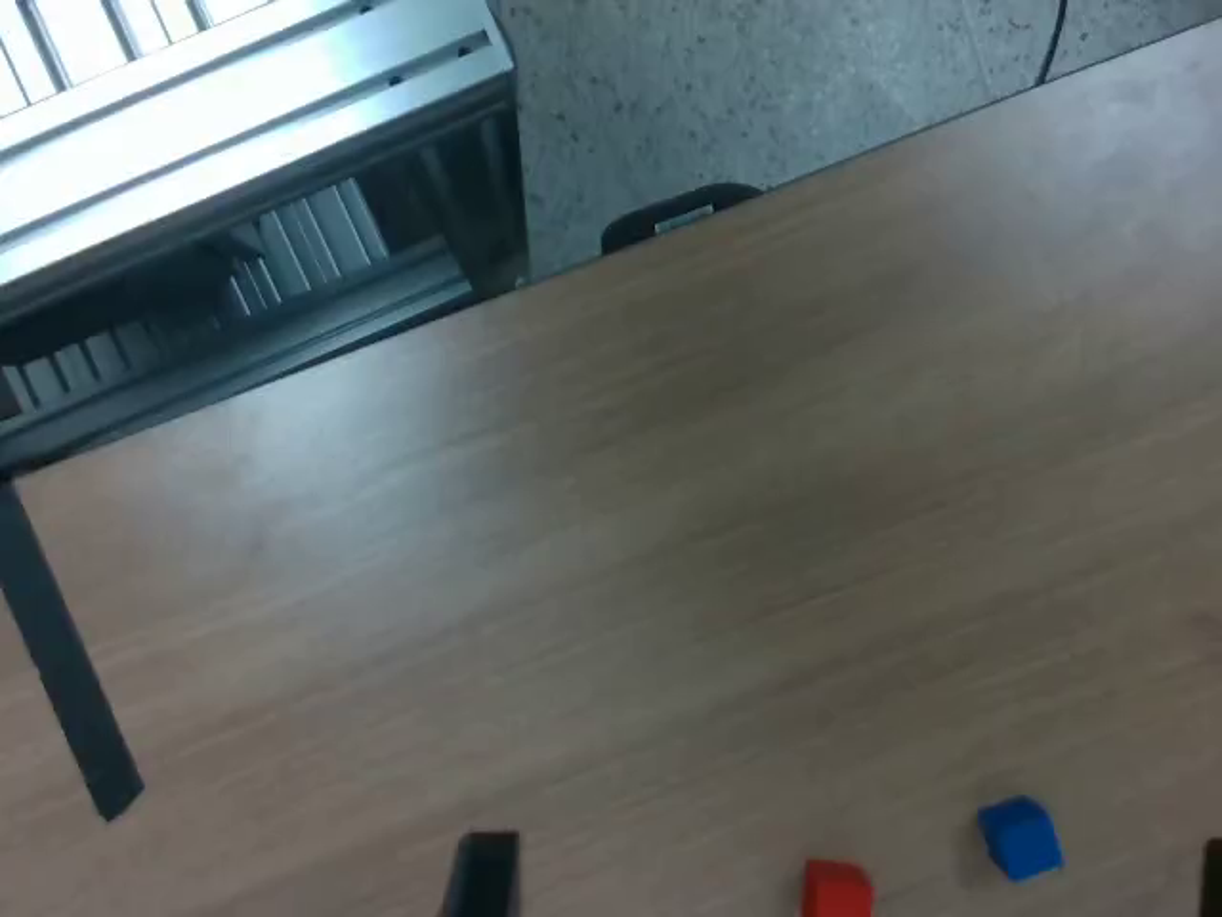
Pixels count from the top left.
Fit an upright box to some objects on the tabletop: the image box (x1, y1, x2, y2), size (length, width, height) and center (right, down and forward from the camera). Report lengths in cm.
- blue cube: [978, 797, 1064, 883], [2.8, 2.8, 2.6], [18.6, 17.4, 54.2] cm

